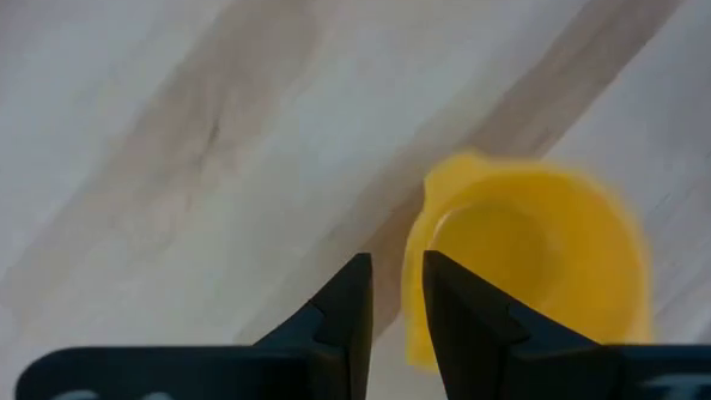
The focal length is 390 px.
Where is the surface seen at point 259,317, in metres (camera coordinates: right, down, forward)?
(-0.039, 0.048, 0.159)

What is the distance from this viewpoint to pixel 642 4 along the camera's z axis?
15.5cm

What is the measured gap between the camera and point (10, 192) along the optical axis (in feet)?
0.53

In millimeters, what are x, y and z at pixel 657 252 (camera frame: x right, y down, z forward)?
(122, 21, 153)

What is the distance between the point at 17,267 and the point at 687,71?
11.33 inches

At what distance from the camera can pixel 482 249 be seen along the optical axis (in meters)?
0.15

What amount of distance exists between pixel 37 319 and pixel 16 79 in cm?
10.1

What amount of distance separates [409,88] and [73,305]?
6.54 inches

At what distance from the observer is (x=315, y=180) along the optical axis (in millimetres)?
158

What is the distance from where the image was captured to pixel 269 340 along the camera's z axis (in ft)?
0.20

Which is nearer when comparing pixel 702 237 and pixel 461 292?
pixel 461 292

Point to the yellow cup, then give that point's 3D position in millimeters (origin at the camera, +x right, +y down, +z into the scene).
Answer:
(524, 270), at (66, 27, 150)

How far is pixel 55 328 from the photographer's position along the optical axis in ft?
0.53

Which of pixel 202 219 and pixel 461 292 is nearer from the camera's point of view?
pixel 461 292

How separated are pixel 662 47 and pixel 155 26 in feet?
0.68

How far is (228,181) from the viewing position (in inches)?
6.27

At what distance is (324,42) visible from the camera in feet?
0.52
